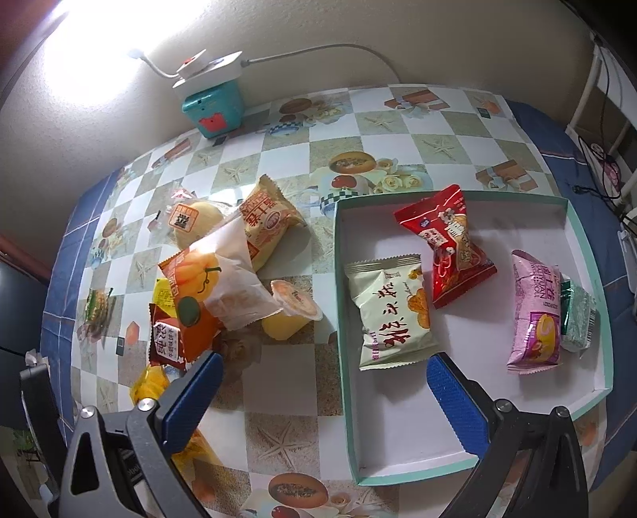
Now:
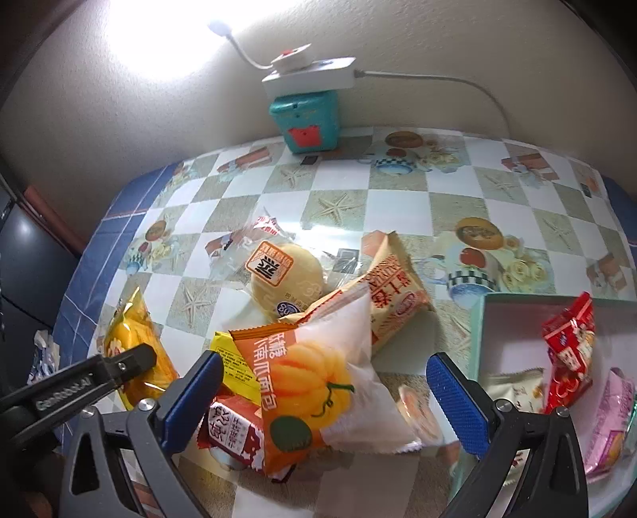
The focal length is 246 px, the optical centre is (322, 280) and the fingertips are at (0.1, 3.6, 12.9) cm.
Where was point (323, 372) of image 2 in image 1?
[202, 263]
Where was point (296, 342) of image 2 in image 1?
[189, 252]
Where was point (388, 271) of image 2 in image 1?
[256, 200]
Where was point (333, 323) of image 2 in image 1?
[213, 236]
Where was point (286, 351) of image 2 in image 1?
[183, 258]
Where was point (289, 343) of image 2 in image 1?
[186, 254]
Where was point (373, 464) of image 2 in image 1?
[277, 356]
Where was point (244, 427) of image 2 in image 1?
[175, 334]
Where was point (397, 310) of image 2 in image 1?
[267, 225]
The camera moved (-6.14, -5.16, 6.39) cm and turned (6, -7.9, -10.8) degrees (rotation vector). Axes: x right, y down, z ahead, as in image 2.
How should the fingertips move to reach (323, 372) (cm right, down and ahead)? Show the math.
Match in image 1: (202, 263)
Lens distortion: too large to triangulate
Depth by eye ≈ 10.8 cm
Right of the camera ≈ 0.0 cm
Down from the camera ≈ 4.2 cm
Offset = (right, down, depth) - fingertips = (0.0, 4.2, 10.8) - (0.1, 3.6, 12.9) = (-0.1, 0.6, -2.1) cm
Would the fingertips close on that exact spot? yes
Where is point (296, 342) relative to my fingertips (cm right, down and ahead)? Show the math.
Match in image 1: (189, 252)
Lens distortion: too large to triangulate
Depth by eye ≈ 11.8 cm
Right of the camera = (x - centre x) · depth / focal length = (296 - 322) · 11.8 / 246 = -1.2 cm
Down from the camera = (y - centre y) · depth / focal length = (342 - 280) · 11.8 / 246 = 3.0 cm
Offset = (right, down, depth) - fingertips = (-1.2, 3.0, 11.8) - (0.1, 3.6, 12.9) = (-1.3, -0.6, -1.1) cm
Would the fingertips close on that exact spot? yes
